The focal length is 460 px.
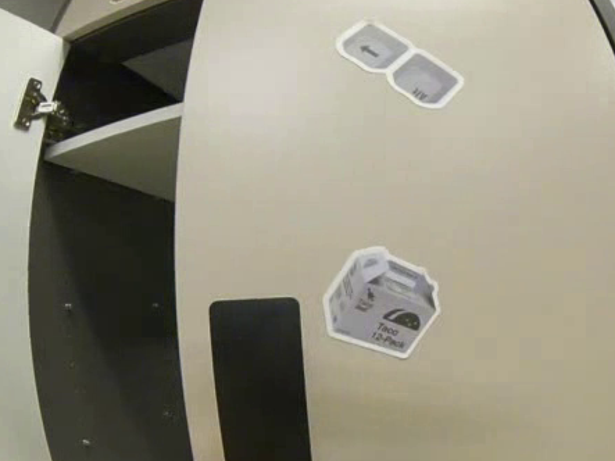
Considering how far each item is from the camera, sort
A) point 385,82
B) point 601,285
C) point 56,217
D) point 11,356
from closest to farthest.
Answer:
point 601,285, point 385,82, point 11,356, point 56,217

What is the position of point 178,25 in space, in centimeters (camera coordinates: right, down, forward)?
(-14.2, -25.3, 41.8)

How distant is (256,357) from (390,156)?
0.132 m

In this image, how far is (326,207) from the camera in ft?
0.724

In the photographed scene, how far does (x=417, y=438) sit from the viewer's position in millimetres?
189

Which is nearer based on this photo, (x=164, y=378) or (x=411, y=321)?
(x=411, y=321)

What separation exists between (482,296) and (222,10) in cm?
26.0

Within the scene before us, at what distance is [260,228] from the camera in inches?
8.77

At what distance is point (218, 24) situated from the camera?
26.2 centimetres

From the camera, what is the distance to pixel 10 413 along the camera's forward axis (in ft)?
0.916

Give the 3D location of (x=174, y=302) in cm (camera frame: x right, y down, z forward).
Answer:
(-18.9, 10.7, 59.9)

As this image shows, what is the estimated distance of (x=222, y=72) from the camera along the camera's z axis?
0.820 ft

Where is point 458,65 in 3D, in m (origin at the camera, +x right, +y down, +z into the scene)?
(0.081, -0.111, 0.231)

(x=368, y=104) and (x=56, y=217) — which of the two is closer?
(x=368, y=104)

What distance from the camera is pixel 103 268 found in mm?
457

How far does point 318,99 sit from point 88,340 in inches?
14.00

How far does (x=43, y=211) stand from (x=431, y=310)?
36.1 centimetres

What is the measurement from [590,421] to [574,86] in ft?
0.713

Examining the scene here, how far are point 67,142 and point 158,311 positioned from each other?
0.285 metres

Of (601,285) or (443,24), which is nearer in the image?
(601,285)

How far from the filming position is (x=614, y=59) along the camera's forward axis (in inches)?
8.68

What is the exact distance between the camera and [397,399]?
0.640 ft

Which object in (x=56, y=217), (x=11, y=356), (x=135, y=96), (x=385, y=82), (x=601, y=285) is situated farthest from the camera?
(x=135, y=96)
